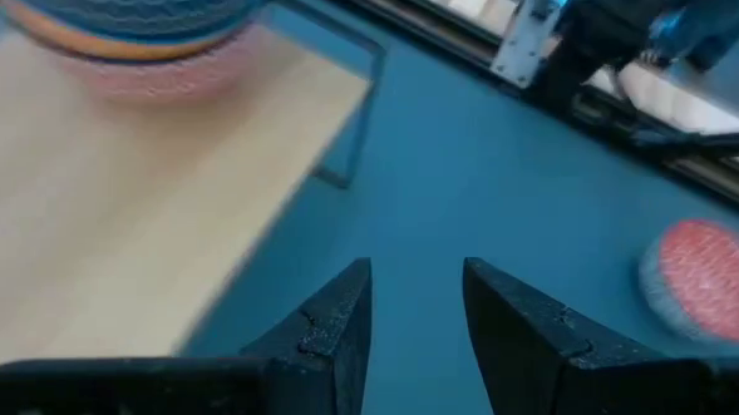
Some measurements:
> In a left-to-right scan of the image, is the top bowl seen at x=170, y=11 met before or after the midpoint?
Before
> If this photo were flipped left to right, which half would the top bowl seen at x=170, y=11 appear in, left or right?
Right
